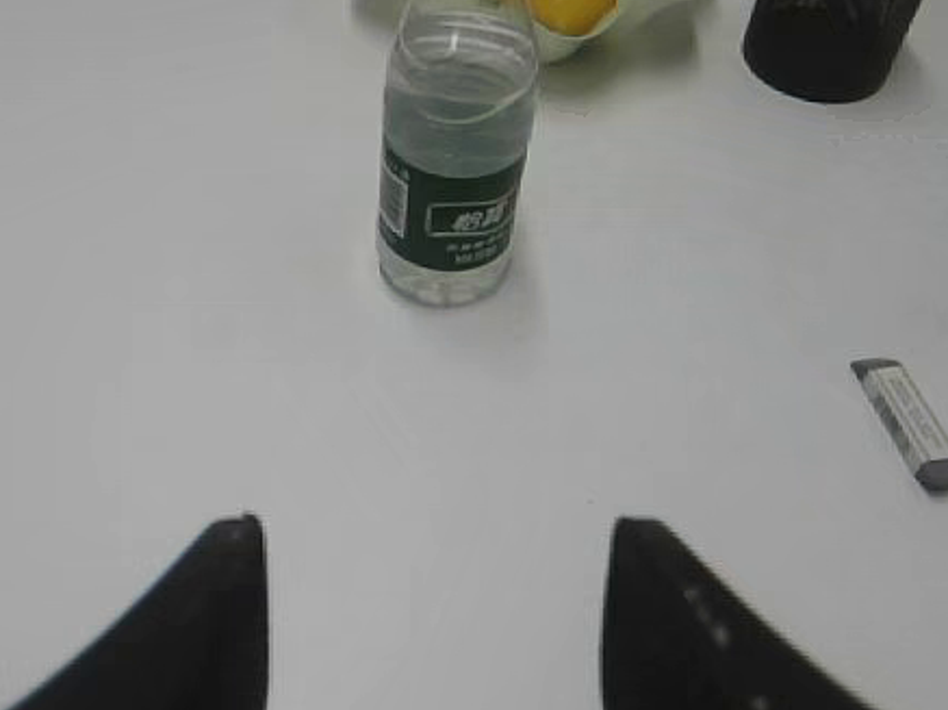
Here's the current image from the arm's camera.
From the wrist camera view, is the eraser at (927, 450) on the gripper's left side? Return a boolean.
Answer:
False
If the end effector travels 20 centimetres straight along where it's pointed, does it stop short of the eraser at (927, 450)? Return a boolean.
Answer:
True
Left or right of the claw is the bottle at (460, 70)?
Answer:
Right.
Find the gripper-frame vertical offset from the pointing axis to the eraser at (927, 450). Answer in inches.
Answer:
Move 4.9 inches down.
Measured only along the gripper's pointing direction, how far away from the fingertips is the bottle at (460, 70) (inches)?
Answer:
11.2 inches along the approach axis.
